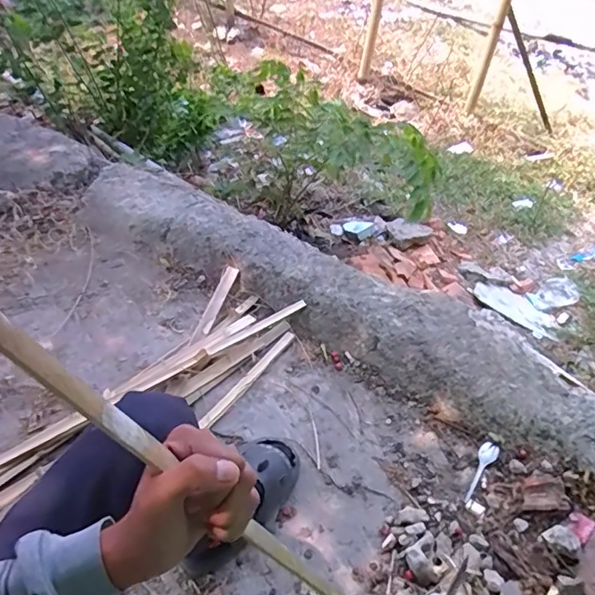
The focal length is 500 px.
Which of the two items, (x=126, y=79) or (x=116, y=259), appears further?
(x=126, y=79)

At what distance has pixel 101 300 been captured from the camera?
1.350m

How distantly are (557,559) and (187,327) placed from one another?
937 mm

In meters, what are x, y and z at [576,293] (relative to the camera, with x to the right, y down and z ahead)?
(1.261, -0.020, 2.278)

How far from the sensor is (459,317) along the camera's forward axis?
132.4 cm

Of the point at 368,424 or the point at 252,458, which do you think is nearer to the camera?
the point at 252,458

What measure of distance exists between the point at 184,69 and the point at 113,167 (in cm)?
125.9

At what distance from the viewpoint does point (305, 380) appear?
122.0 centimetres

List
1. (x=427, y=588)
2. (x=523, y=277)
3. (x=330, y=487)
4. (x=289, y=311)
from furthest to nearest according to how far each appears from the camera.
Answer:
(x=523, y=277), (x=289, y=311), (x=330, y=487), (x=427, y=588)

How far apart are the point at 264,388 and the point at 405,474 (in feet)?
1.188

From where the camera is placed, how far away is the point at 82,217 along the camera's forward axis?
153.3 cm

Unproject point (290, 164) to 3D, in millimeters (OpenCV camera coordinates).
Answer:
(-26, -496, 1885)

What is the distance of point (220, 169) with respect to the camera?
2700 mm

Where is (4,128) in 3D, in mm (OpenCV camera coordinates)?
(-1032, -597, 1776)

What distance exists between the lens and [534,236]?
2.619m

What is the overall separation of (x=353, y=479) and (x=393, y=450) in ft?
0.397

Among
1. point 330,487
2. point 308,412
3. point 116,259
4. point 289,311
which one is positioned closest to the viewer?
point 330,487

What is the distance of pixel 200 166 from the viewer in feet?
8.868

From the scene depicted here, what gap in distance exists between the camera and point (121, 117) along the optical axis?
242.4 centimetres

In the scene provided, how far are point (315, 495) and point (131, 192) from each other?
1.064 meters

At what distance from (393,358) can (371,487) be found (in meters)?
0.322

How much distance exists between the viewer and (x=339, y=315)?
1296 millimetres

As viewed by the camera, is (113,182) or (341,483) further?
(113,182)
